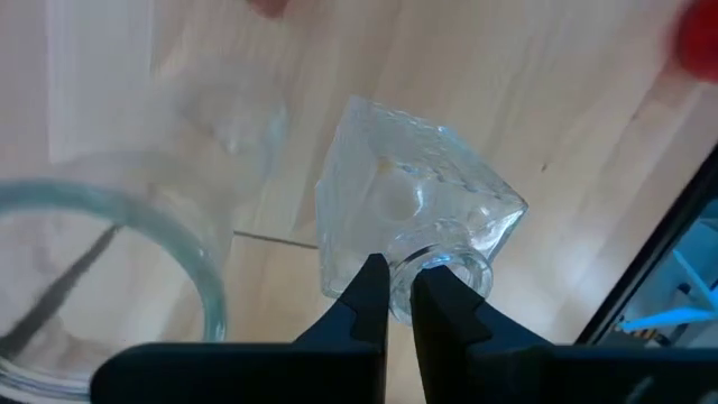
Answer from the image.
**Question:** how much further back is the surface at (x=33, y=297) compared to the surface at (x=183, y=55)
**Answer:** The depth gap between the surface at (x=183, y=55) and the farther surface at (x=33, y=297) is 5.1cm.

**Question:** i need the depth for the surface at (x=12, y=284)
**Answer:** Looking through the camera, the surface at (x=12, y=284) is about 24.8cm away.

**Question:** Tell me the distance between the camera and the surface at (x=46, y=63).
**Answer:** The surface at (x=46, y=63) appears at a camera distance of 19.6cm.

**Question:** What's the camera's distance to the surface at (x=287, y=223)?
**Answer:** Relative to the camera, the surface at (x=287, y=223) sits at a depth of 26.0cm.

**Question:** How much is the distance from the surface at (x=287, y=223) to the surface at (x=231, y=143)?
**Answer:** The Euclidean distance from the surface at (x=287, y=223) to the surface at (x=231, y=143) measures 6.8cm.

